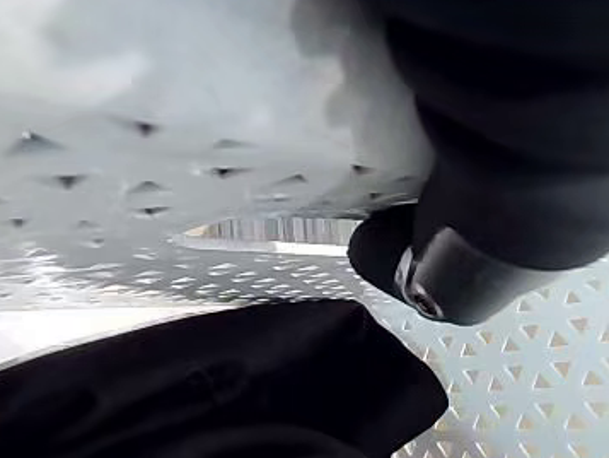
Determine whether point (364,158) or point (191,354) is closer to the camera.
point (364,158)

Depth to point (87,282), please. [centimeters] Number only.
15.2

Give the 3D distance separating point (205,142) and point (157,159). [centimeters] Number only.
0.8

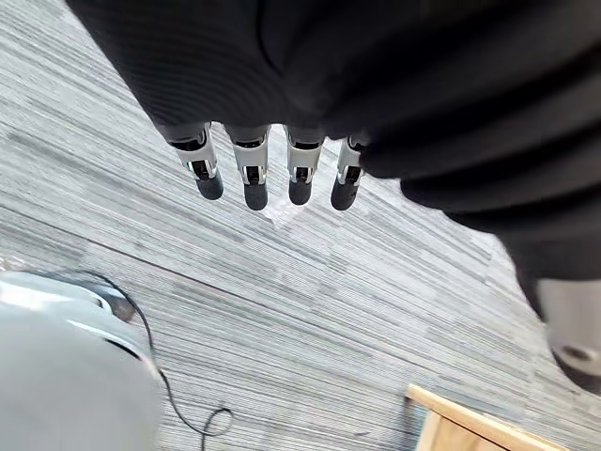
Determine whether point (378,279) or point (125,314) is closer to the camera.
point (125,314)

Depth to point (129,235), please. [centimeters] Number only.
52.2

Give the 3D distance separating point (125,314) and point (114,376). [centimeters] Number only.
39.8

